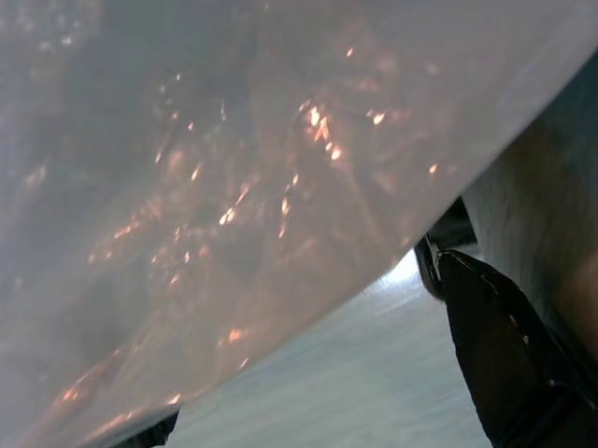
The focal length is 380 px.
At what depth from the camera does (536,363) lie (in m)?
0.066

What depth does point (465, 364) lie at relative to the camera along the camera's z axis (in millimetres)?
87

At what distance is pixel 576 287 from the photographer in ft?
0.283

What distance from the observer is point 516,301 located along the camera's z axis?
0.076m

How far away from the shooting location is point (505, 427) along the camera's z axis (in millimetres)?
72

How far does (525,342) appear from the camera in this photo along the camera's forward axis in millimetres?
69
